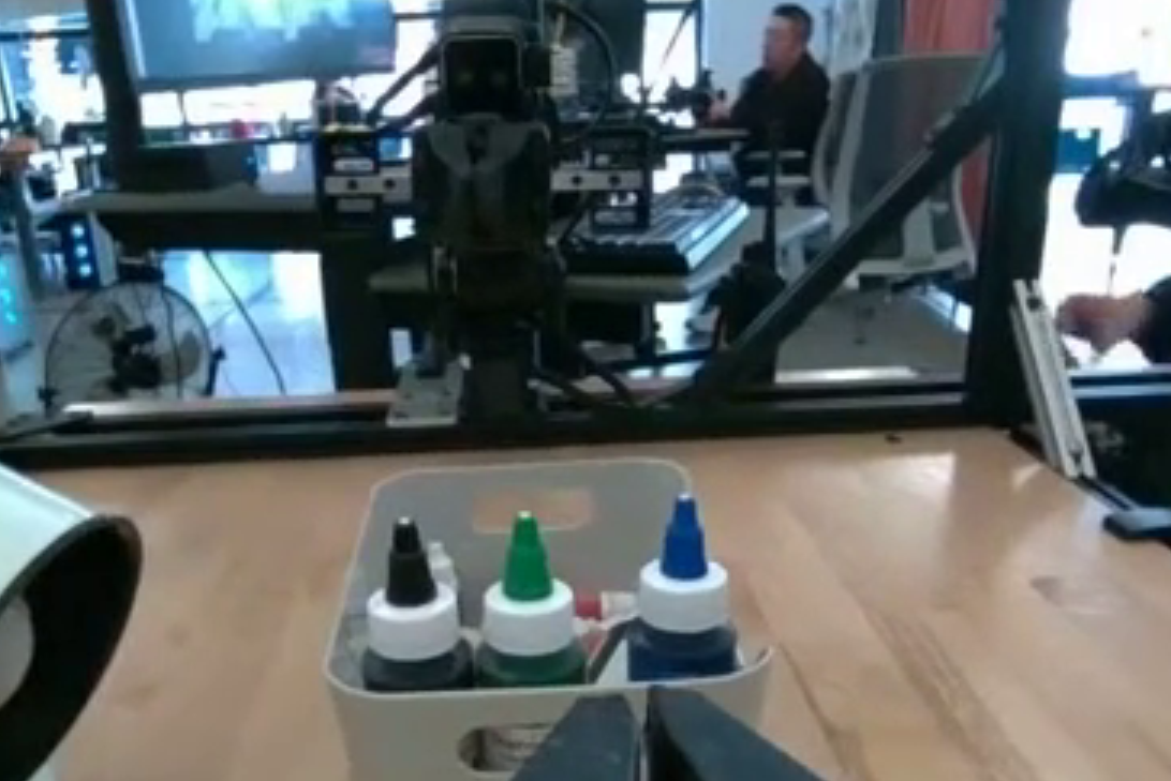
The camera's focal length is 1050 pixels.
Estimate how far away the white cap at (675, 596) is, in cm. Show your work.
Physical size ~ 2.8 cm
Edges: (638, 596), (728, 596)
Size in the image = 728 - 638 = 90 px
Depth = focal length * physical size / size in the image = 1050 * 2.8 / 90 = 32.7 cm
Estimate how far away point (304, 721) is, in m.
0.427
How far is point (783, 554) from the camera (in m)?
0.544
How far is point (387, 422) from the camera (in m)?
0.742
